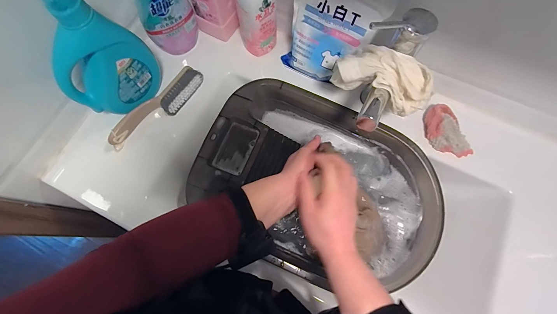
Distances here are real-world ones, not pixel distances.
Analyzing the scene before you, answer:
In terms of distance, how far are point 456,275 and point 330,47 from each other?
478 millimetres

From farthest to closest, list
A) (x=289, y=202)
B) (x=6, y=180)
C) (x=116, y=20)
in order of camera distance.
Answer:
1. (x=116, y=20)
2. (x=6, y=180)
3. (x=289, y=202)

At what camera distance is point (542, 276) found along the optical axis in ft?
1.823

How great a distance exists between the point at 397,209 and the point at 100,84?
1.939ft

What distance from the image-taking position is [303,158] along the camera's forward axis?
0.402m

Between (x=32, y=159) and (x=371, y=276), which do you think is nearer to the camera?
(x=371, y=276)

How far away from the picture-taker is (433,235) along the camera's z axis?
48.7 centimetres

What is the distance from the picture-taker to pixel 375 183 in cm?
54.2

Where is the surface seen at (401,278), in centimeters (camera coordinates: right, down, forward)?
(22.2, 22.0, 47.0)

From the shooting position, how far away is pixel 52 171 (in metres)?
0.498

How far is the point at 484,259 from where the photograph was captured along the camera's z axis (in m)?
0.451

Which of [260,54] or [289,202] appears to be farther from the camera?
[260,54]

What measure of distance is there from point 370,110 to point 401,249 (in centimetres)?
30.0

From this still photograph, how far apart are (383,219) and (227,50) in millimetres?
492

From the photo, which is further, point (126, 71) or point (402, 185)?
point (402, 185)

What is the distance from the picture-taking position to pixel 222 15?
53.3 cm

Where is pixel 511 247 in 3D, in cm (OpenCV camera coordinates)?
(56.6, 21.9, 63.0)

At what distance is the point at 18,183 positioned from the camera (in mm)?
467

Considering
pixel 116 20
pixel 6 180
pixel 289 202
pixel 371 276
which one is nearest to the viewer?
pixel 371 276

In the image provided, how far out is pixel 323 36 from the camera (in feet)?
1.579

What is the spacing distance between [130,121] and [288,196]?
35.0 centimetres

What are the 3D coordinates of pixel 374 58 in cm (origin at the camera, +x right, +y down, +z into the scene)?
(14.0, -14.4, 37.9)

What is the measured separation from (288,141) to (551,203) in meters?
0.606
